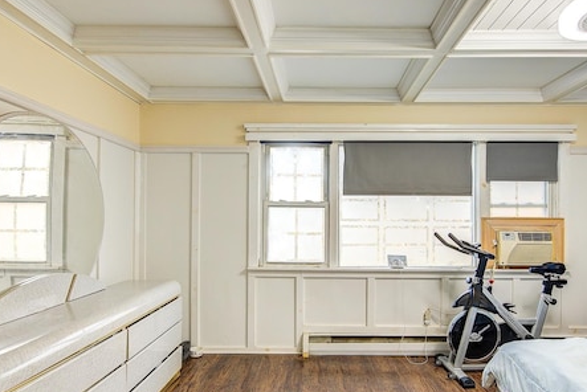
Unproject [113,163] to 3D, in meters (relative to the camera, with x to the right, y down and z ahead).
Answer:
(-1.55, -0.26, 3.36)

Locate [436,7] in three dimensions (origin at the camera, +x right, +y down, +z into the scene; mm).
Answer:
(873, -1130, 2232)

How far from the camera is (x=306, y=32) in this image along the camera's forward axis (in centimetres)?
255

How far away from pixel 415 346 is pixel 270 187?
2.16 meters

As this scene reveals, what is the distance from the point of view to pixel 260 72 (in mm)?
3032

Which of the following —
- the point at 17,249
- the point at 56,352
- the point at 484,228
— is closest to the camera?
the point at 56,352

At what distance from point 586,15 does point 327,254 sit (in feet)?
8.69

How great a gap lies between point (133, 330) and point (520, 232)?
348 centimetres

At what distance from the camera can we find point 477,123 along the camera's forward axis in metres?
3.56

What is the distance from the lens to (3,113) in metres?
2.25

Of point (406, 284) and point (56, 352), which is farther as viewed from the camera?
point (406, 284)

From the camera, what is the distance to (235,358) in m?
3.52

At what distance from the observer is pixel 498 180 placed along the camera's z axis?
11.6 ft

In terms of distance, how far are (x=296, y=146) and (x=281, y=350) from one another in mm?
2068

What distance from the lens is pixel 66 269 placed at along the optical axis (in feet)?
8.08

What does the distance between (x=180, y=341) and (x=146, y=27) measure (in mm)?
2547

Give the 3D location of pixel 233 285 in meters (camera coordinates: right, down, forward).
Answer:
(-0.58, 0.91, 3.67)

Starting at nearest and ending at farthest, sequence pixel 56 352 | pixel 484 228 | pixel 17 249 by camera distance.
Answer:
1. pixel 56 352
2. pixel 17 249
3. pixel 484 228

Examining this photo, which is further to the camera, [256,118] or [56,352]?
[256,118]

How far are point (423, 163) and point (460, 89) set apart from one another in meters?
0.78

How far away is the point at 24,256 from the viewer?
216 centimetres

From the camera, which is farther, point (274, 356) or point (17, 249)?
point (274, 356)

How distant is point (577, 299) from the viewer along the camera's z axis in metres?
3.37
